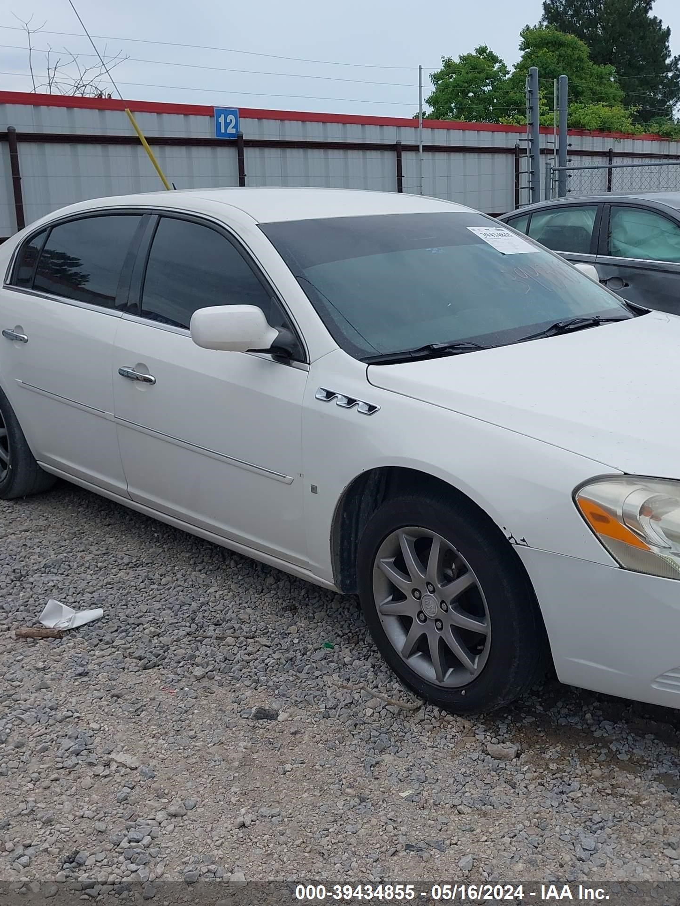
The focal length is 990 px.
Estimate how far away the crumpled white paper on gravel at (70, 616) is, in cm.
390.6
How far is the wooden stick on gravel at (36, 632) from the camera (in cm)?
377.9
